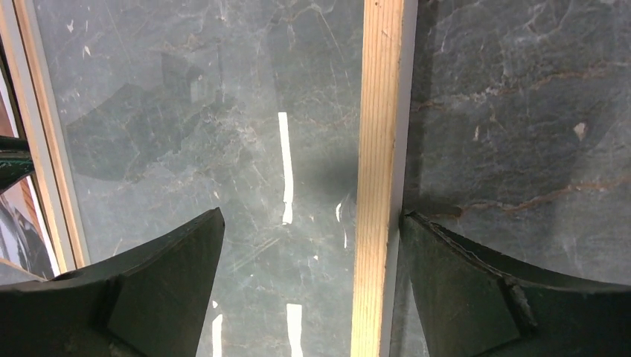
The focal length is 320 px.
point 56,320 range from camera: 54 millimeters
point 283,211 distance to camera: 189 millimeters
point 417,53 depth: 133 millimeters
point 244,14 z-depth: 170 millimeters
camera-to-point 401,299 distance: 166 millimeters
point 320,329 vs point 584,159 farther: point 320,329
